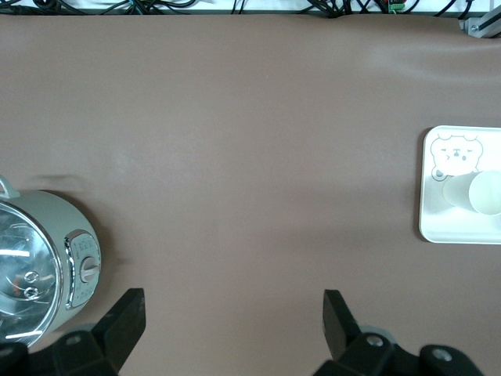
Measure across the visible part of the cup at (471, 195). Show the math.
True span ≈ 6.2 cm
Endpoints: (471, 173), (471, 211)
Apparent span = 211 - 173 = 38 px
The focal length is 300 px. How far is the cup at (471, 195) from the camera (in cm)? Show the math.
Depth = focal length × true span / apparent span = 300 × 6.2 / 38 = 48.9 cm
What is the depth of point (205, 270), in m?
0.570
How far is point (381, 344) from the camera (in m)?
0.101
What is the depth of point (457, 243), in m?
0.579
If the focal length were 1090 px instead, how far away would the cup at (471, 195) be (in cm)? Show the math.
Depth = focal length × true span / apparent span = 1090 × 6.2 / 38 = 177.8 cm
